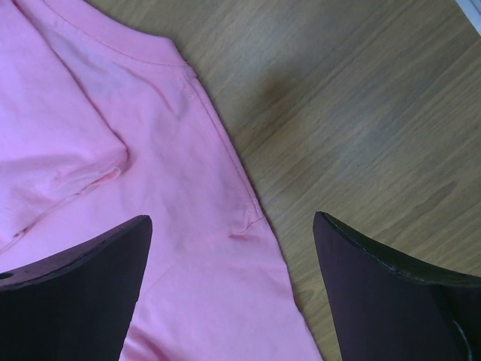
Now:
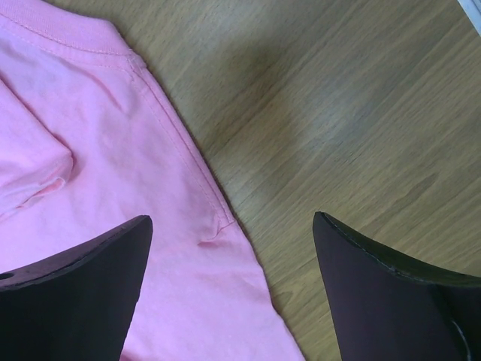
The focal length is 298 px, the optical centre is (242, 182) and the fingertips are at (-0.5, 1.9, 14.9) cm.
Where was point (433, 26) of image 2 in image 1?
[450, 47]
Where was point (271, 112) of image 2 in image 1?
[301, 119]
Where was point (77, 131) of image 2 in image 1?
[134, 129]
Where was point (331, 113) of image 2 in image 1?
[355, 122]
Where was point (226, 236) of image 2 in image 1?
[255, 231]
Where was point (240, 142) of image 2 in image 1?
[273, 145]
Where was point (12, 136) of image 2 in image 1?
[80, 132]
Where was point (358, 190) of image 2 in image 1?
[380, 194]
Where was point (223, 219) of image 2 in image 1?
[253, 214]
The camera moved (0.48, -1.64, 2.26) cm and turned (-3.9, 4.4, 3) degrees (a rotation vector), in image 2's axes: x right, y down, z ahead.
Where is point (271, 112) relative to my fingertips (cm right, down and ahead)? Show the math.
Match in image 1: (301, 119)
Lens distortion: small
Without the rotation = (301, 119) rotated by (3.9, -4.4, -3) degrees = (274, 96)
Disparity in y = 96 - 112 = -16 px
Pixels from centre = 96 - 182 = -86 px
Depth = (focal length · move down - pixels from centre · move ahead) / disparity = (298 · (-1.64) - (-86) · 2.26) / (-16) = (-488.72 - (-194.36)) / (-16) = -294.36 / (-16) = 18.4 cm
Right of the camera = (x - centre x) · depth / focal length = (271 - 242) · 18.4 / 298 = 1.8 cm
Down from the camera = (y - centre y) · depth / focal length = (112 - 182) · 18.4 / 298 = -4.3 cm
From the fingertips = (right, down, depth) - fingertips = (1.8, -4.3, 18.4) - (-0.5, 1.9, 14.9) = (2.3, -6.2, 3.5) cm
Between the fingers? no
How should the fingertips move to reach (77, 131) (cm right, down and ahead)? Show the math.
Match in image 1: (134, 129)
Lens distortion: small
Without the rotation = (134, 129) rotated by (3.9, -4.4, -3) degrees = (102, 112)
Disparity in x = 102 - 77 = 25 px
Pixels from centre = 102 - 242 = -140 px
Depth = (focal length · move right - pixels from centre · move ahead) / disparity = (298 · 0.48 - (-140) · 2.26) / 25 = (143.04 - (-316.4)) / 25 = 459.44 / 25 = 18.4 cm
Right of the camera = (x - centre x) · depth / focal length = (77 - 242) · 18.4 / 298 = -10.2 cm
Down from the camera = (y - centre y) · depth / focal length = (131 - 182) · 18.4 / 298 = -3.1 cm
From the fingertips = (right, down, depth) - fingertips = (-10.2, -3.1, 18.4) - (-0.5, 1.9, 14.9) = (-9.7, -5.0, 3.5) cm
Between the fingers? no
